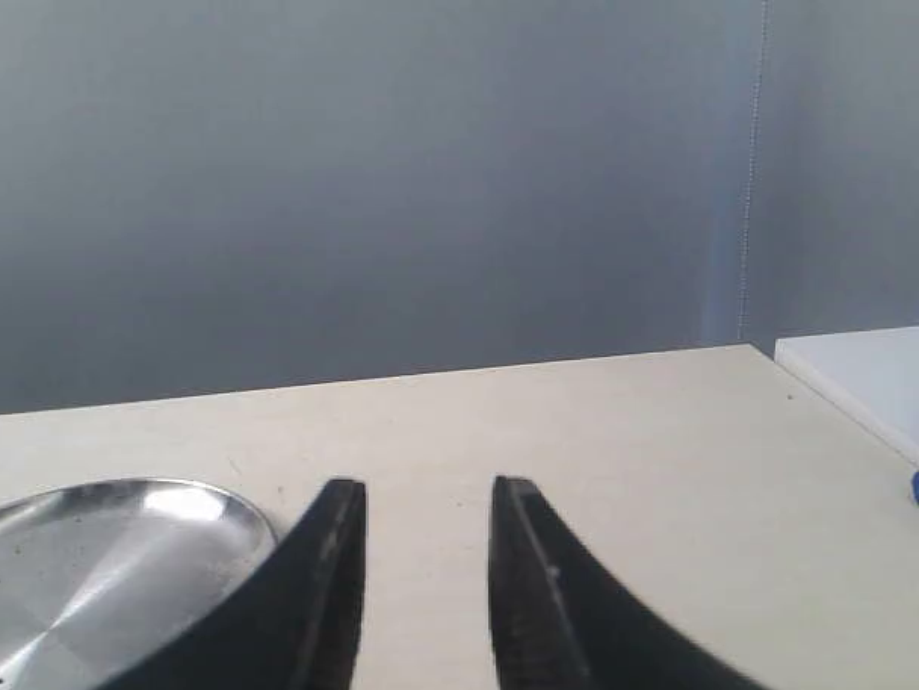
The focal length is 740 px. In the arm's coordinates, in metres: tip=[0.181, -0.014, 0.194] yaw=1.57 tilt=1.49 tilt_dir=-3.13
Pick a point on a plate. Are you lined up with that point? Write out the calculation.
Plate: at (73, 583)
Where the gripper would land if lowered straight down: below the image
Offset right in the image ≈ -0.232 m
Offset up in the image ≈ 0.255 m
Image right, in the arm's axes = (cos(yaw), sin(yaw)) = (cos(1.57), sin(1.57)) = (0.001, 1.000)
Image up, in the arm's axes = (-sin(yaw), cos(yaw)) = (-1.000, 0.001)
Move = offset right × image right + offset up × image up = -0.232 × (0.001, 1.000) + 0.255 × (-1.000, 0.001) = (-0.255, -0.232) m
Goal = tip + move = (0.181, -0.014) + (-0.255, -0.232) = (-0.074, -0.246) m
Length of the move = √((-0.255)² + (-0.232)²) = 0.345 m
Lined up (within 0.02 m)? 0.345 ≥ 0.02, so no
